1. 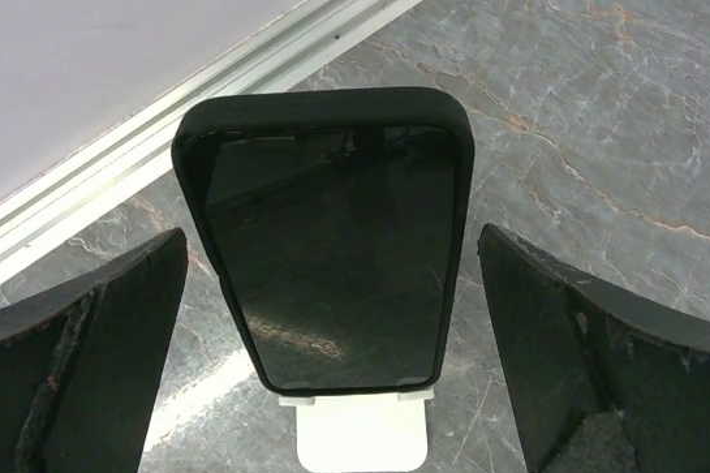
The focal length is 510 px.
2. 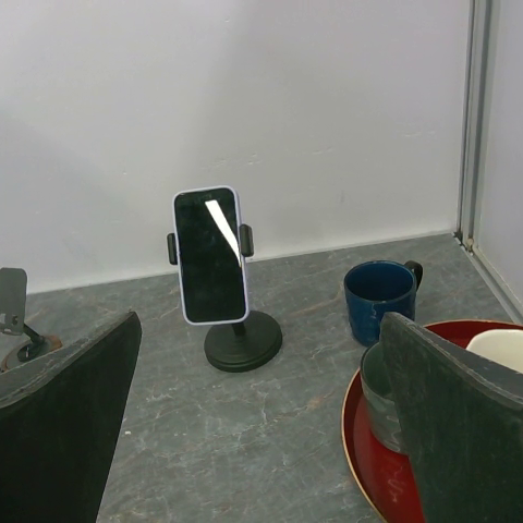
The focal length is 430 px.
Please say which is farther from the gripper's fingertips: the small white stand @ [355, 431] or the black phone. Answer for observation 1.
the small white stand

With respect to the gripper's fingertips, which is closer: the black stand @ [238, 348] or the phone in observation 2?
the phone

